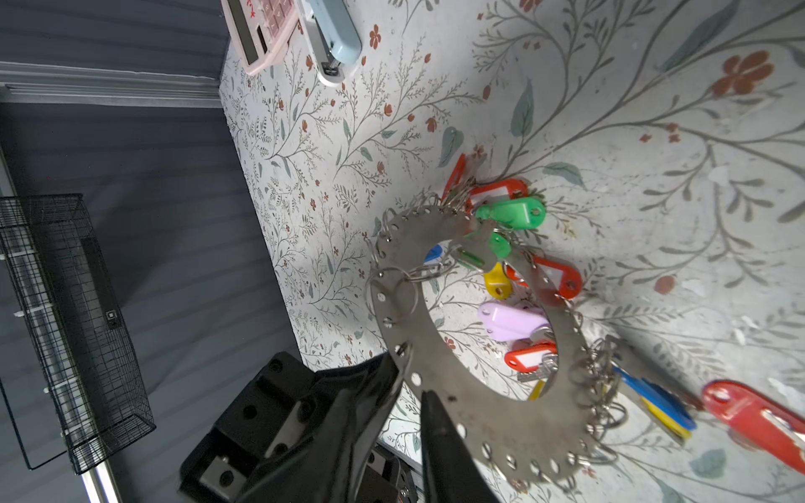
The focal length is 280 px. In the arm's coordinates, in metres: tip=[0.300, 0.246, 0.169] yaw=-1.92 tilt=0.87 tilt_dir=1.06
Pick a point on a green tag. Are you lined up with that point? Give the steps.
Green tag: pixel (521, 213)
Spot straight below the gripper: (558, 272)
Offset right in the image ≈ -0.027 m
Offset up in the image ≈ 0.033 m
Image right, in the arm's axes = (cos(yaw), sin(yaw)) = (cos(-1.92), sin(-1.92)) = (-0.342, -0.940)
Image up, in the arm's axes = (-sin(yaw), cos(yaw)) = (0.940, -0.342)
Move = offset right × image right + offset up × image up = -0.027 × (-0.342, -0.940) + 0.033 × (0.940, -0.342) = (0.040, 0.014) m
Goal = tip + move = (0.300, 0.246) + (0.040, 0.014) = (0.340, 0.260) m
Distance to move = √(0.040² + 0.014²) = 0.042 m
Lined up (within 0.02 m)? 0.042 ≥ 0.02, so no
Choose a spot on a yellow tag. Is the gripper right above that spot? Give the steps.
Yellow tag: pixel (499, 285)
Spot straight below the gripper: (558, 272)
Offset right in the image ≈ -0.040 m
Offset up in the image ≈ -0.025 m
Image right, in the arm's axes = (cos(yaw), sin(yaw)) = (cos(-1.92), sin(-1.92)) = (-0.342, -0.940)
Image up, in the arm's axes = (-sin(yaw), cos(yaw)) = (0.940, -0.342)
Move = offset right × image right + offset up × image up = -0.040 × (-0.342, -0.940) + (-0.025) × (0.940, -0.342) = (-0.010, 0.046) m
Goal = tip + move = (0.300, 0.246) + (-0.010, 0.046) = (0.290, 0.292) m
Distance to move = √((-0.010)² + 0.046²) = 0.047 m
Lined up (within 0.02 m)? 0.047 ≥ 0.02, so no
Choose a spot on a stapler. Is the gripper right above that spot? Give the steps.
Stapler: pixel (331, 34)
Spot straight below the gripper: (558, 272)
Offset right in the image ≈ -0.213 m
Offset up in the image ≈ 0.164 m
Image right, in the arm's axes = (cos(yaw), sin(yaw)) = (cos(-1.92), sin(-1.92)) = (-0.342, -0.940)
Image up, in the arm's axes = (-sin(yaw), cos(yaw)) = (0.940, -0.342)
Move = offset right × image right + offset up × image up = -0.213 × (-0.342, -0.940) + 0.164 × (0.940, -0.342) = (0.227, 0.144) m
Goal = tip + move = (0.300, 0.246) + (0.227, 0.144) = (0.527, 0.390) m
Distance to move = √(0.227² + 0.144²) = 0.269 m
Lined up (within 0.02 m)? 0.269 ≥ 0.02, so no
